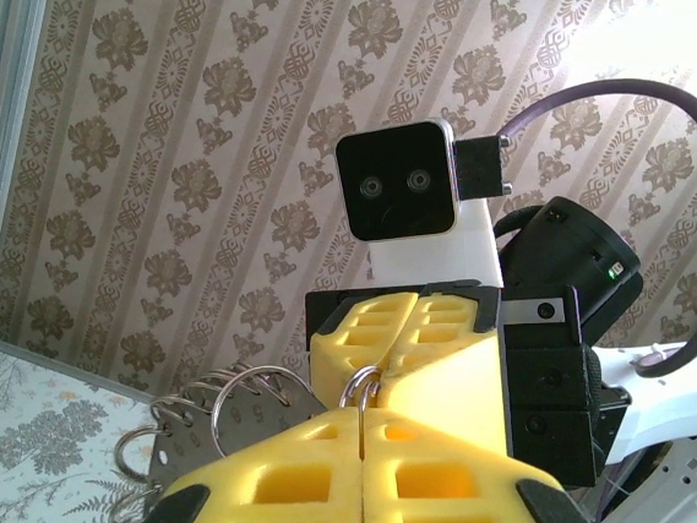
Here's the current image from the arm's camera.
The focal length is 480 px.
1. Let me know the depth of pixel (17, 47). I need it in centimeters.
I'd estimate 56.9 cm.
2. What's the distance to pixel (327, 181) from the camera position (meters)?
Roughly 0.632 m from the viewpoint.
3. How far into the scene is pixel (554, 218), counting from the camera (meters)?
Its depth is about 0.242 m.
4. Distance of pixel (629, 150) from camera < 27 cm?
no
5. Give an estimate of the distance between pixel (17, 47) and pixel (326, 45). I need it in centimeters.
Straight line: 37.1 cm.
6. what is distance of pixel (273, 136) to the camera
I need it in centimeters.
Close to 61.4 cm.
